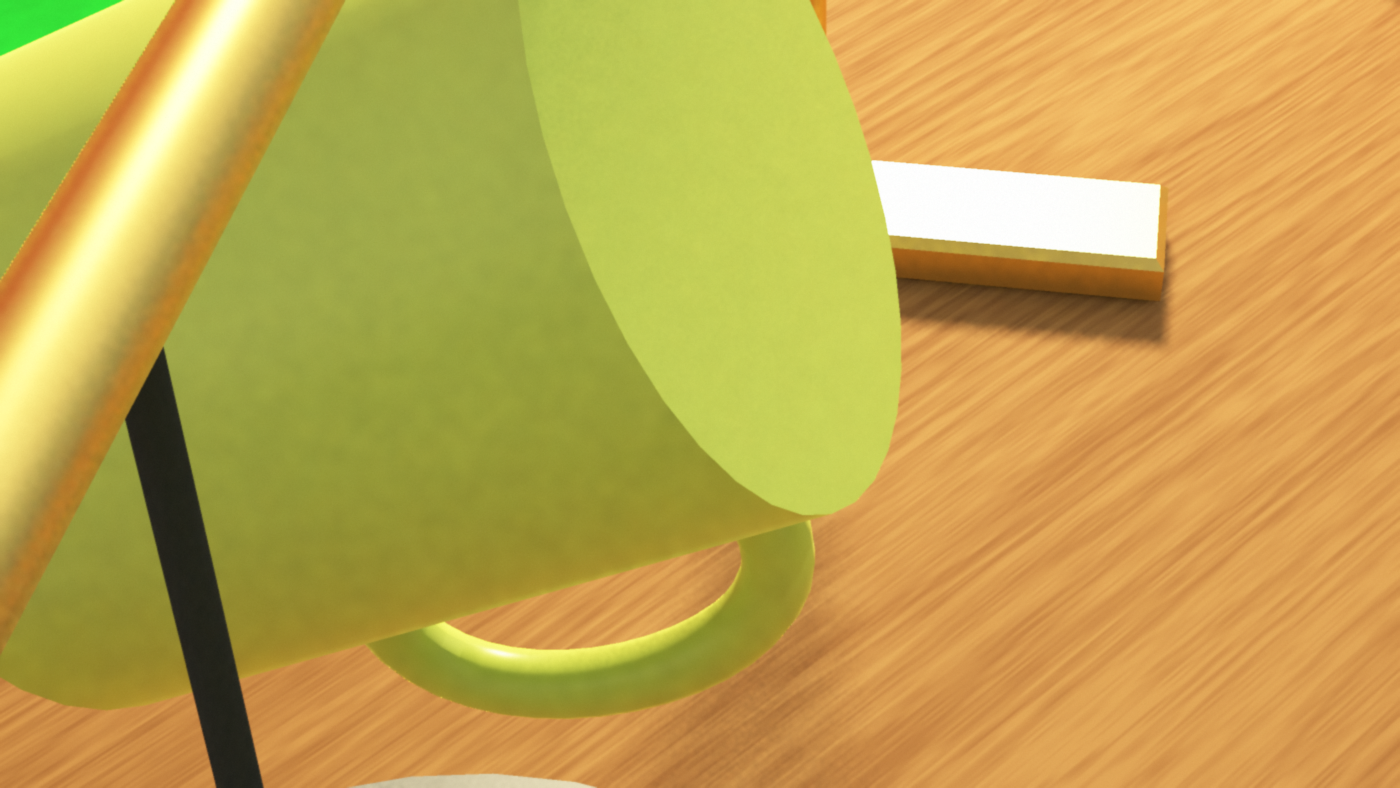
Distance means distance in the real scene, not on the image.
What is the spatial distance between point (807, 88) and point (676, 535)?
0.067m

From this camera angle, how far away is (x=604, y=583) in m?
0.458

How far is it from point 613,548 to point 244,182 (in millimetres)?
114

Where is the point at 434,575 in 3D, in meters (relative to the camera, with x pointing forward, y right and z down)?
(0.274, -0.030, 0.021)

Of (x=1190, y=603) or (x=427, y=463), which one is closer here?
(x=427, y=463)

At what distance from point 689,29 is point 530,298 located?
0.049 meters

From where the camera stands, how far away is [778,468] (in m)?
0.265

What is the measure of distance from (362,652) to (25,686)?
0.149 metres

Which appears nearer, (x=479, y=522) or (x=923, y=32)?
(x=479, y=522)

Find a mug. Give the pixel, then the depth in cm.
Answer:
(490, 346), 24.7 cm

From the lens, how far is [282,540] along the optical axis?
270 mm

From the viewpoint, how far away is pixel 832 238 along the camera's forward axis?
0.297 m

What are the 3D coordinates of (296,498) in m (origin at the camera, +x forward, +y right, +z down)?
(0.265, -0.044, 0.012)

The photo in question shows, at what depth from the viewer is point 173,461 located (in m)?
0.164

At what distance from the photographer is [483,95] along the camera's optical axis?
0.241 meters

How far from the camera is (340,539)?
0.880 feet

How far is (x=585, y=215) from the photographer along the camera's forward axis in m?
0.241
